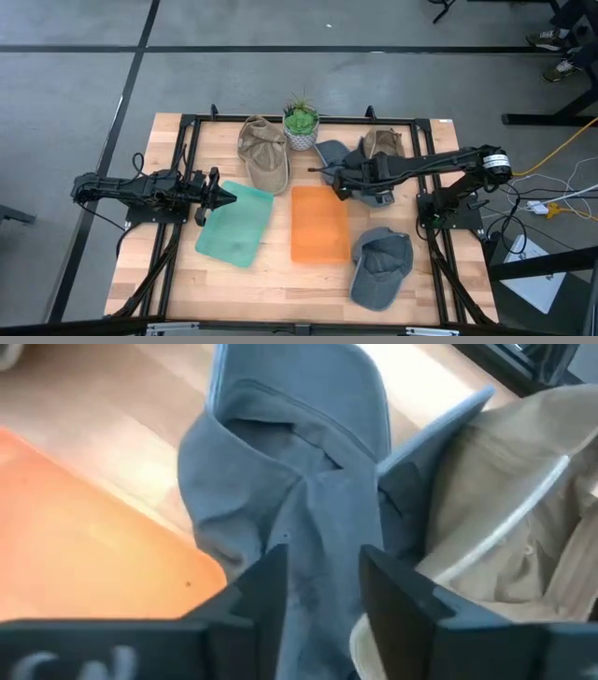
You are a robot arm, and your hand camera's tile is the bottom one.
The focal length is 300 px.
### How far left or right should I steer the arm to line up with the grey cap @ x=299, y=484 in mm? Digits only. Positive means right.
-9

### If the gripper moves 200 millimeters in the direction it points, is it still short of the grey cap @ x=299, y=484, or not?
no

